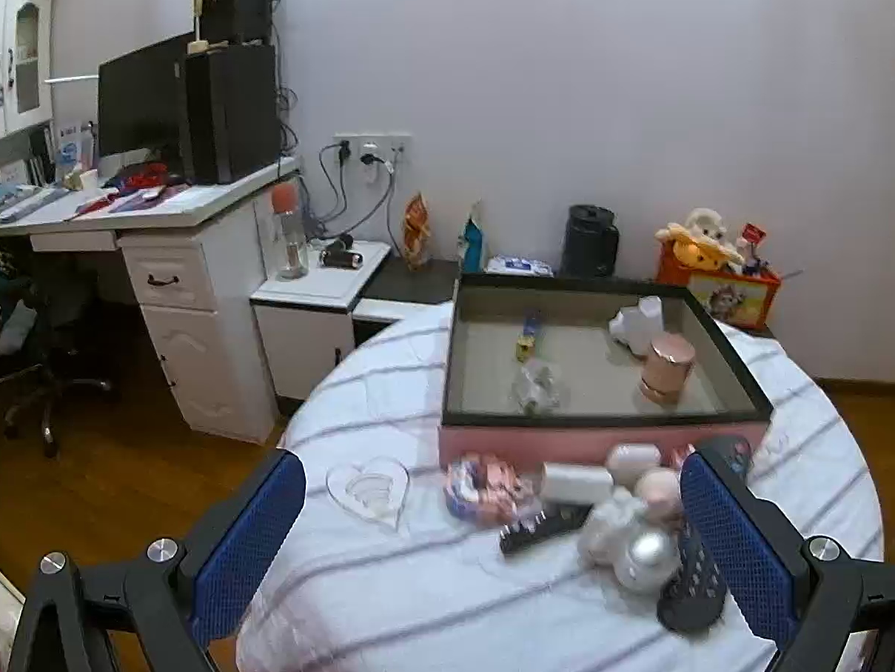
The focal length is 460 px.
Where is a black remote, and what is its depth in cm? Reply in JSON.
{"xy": [691, 604], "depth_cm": 22.6}
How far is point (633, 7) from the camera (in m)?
0.978
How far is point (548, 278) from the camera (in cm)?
51.6
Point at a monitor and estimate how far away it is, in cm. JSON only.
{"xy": [139, 85], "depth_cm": 101.7}
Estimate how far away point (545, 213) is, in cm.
131.0
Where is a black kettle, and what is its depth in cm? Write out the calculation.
Position in the image: (592, 235)
Opposite edges: (565, 238), (617, 247)
Size in the image = √((617 - 565)² + (247 - 238)²) = 53 px
Actual size ≈ 14.5 cm
Distance = focal length · actual size / size in the image = 460 · 14.5 / 53 = 125.8 cm
